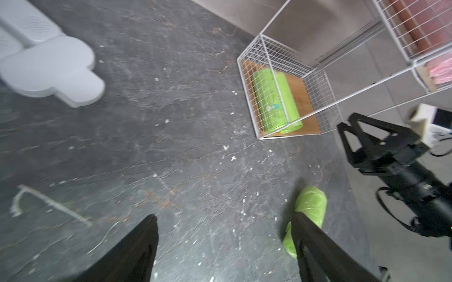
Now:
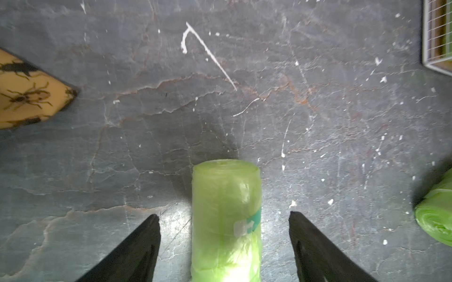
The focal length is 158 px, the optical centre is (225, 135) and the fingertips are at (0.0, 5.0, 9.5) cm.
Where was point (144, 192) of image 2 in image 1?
out of view
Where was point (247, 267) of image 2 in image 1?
out of view
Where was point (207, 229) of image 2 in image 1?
out of view
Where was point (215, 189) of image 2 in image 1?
out of view
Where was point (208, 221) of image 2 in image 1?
out of view
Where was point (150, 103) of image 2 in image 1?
out of view
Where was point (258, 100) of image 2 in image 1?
[118, 223]
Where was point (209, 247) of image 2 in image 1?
out of view
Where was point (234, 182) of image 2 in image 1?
out of view
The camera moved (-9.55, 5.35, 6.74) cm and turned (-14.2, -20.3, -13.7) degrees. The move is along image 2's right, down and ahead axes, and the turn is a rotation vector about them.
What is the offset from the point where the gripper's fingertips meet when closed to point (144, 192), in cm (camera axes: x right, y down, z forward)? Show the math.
In image 1: out of view, so can't triangulate
Depth ~ 13.1 cm
Right of the camera ~ -6.7 cm
Down from the camera ~ 4.5 cm
From the fingertips = (right, down, depth) - fingertips = (-6.7, 4.5, 13.1) - (0.0, 5.0, 9.5) = (-6.7, -0.5, 3.6) cm
If I closed now, would that point be between the fingertips? no
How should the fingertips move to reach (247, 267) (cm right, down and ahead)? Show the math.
In image 1: out of view, so can't triangulate
Depth ~ 9.9 cm
Right of the camera ~ 1.3 cm
Down from the camera ~ 7.8 cm
From the fingertips = (right, down, depth) - fingertips = (1.3, 7.8, 9.9) - (0.0, 5.0, 9.5) = (1.3, 2.8, 0.4) cm
If I closed now, would that point be between the fingertips? no
